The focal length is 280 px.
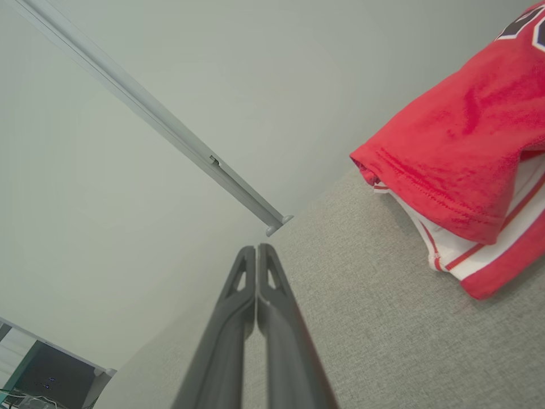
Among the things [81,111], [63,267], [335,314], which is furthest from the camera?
[63,267]

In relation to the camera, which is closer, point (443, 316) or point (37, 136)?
point (443, 316)

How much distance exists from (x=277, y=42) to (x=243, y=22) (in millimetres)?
82

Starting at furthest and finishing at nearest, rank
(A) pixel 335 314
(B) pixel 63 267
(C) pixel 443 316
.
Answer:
(B) pixel 63 267, (A) pixel 335 314, (C) pixel 443 316

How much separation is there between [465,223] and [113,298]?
3.481 feet

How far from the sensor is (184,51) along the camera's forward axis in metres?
0.623

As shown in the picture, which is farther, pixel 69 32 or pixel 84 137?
pixel 84 137

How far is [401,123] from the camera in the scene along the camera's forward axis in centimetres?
25.9

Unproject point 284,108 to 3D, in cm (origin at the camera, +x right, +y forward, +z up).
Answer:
(2.5, 68.2, 22.3)

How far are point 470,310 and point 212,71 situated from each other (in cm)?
64.3

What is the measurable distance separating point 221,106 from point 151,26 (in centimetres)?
21.1

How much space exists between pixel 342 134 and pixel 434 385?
61.6cm

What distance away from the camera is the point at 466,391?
0.154 m

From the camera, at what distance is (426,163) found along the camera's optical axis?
0.206 metres

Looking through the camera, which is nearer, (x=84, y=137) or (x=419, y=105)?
(x=419, y=105)

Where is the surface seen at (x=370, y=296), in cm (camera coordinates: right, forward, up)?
(8.3, 24.0, -7.9)

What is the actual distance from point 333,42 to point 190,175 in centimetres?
45.5

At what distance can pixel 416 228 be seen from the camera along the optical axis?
0.853 ft

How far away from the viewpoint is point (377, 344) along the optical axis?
207mm

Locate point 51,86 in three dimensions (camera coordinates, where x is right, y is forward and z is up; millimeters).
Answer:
(-525, 639, 282)

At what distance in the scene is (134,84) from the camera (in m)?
0.646

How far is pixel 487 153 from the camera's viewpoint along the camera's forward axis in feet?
0.572

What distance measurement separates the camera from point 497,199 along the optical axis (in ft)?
0.540
